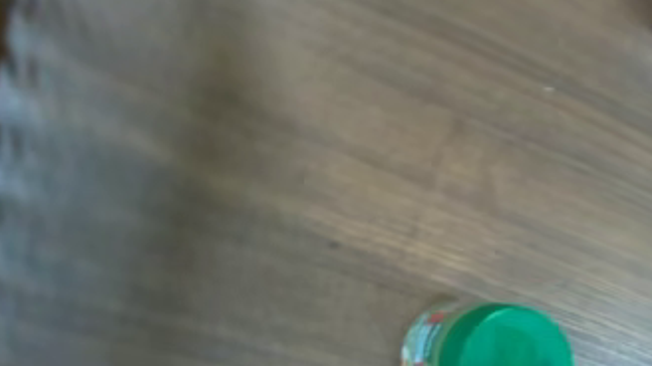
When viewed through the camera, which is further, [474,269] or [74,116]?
[474,269]

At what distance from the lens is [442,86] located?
0.409 metres

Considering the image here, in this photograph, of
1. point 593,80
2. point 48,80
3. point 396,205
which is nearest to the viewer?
point 48,80

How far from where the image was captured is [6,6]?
0.363m

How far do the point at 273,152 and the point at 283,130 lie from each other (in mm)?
14

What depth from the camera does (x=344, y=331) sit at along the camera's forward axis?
37.4 cm

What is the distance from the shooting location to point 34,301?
1.135 feet

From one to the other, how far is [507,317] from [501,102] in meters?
0.165

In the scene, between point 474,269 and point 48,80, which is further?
point 474,269

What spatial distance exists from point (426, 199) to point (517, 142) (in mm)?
77

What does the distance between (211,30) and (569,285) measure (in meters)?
0.274

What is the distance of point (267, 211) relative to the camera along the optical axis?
37.5 centimetres

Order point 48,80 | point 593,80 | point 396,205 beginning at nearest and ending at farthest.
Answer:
point 48,80, point 396,205, point 593,80

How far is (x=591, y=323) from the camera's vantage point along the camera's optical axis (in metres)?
0.408

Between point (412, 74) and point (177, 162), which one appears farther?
point (412, 74)

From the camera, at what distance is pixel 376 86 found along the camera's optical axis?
1.310 ft

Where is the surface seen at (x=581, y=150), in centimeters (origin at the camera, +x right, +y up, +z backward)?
(17.6, 2.3, -42.4)

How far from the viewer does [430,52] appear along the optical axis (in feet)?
1.346

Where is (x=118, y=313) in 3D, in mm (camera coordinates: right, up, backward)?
(-105, -67, -353)

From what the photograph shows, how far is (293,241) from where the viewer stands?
37.6 centimetres

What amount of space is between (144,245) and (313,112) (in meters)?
0.119

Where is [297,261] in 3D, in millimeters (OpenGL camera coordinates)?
(-15, -45, -375)

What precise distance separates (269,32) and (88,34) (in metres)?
0.096
